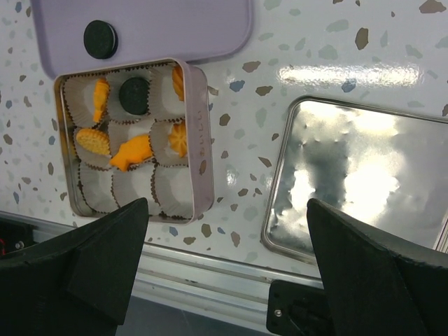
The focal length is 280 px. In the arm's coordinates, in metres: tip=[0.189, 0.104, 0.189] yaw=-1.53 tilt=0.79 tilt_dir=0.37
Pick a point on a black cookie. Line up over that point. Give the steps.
Black cookie: pixel (100, 35)
Spot straight below the gripper: (278, 167)
Offset right in the image ≈ -0.224 m
Offset up in the image ≈ 0.163 m
Image right, in the arm's axes = (cos(yaw), sin(yaw)) = (cos(-1.53), sin(-1.53)) = (0.041, -0.999)
Image up, in the arm's axes = (-sin(yaw), cos(yaw)) = (0.999, 0.041)
Move = offset right * image right + offset up * image up = -0.224 * (0.041, -0.999) + 0.163 * (0.999, 0.041) = (0.154, 0.230) m
Goal = tip + move = (0.189, 0.104) + (0.154, 0.230) = (0.343, 0.334) m
Length of the move = sqrt(0.154^2 + 0.230^2) = 0.277 m
Lined up before the move (within 0.02 m)? 0.277 >= 0.02, so no
